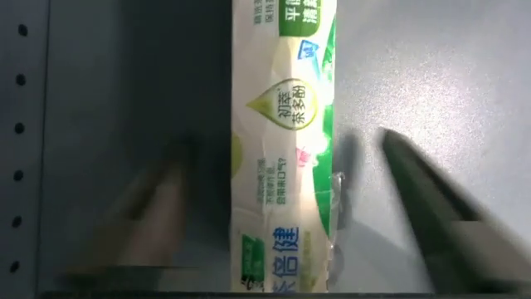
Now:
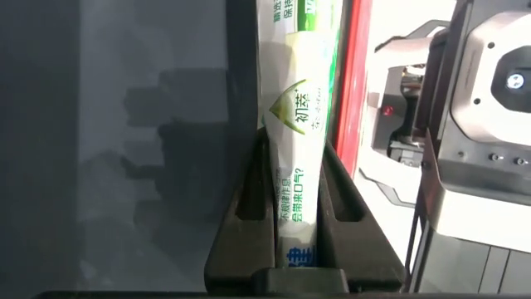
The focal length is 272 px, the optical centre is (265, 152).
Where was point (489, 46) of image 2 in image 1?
out of view
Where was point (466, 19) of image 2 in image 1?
out of view
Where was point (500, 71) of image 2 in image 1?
out of view
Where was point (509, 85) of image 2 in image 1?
out of view
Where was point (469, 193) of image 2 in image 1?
out of view
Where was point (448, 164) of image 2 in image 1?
out of view
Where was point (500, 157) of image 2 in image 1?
out of view
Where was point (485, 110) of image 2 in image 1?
out of view
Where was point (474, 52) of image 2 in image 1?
out of view
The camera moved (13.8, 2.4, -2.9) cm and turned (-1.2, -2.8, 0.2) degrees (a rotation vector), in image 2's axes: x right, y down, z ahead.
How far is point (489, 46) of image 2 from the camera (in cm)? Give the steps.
In image 1: out of view, so can't triangulate
Estimated depth ≈ 28.9 cm
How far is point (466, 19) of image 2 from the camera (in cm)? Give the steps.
In image 1: out of view, so can't triangulate
Estimated depth ≈ 30.1 cm
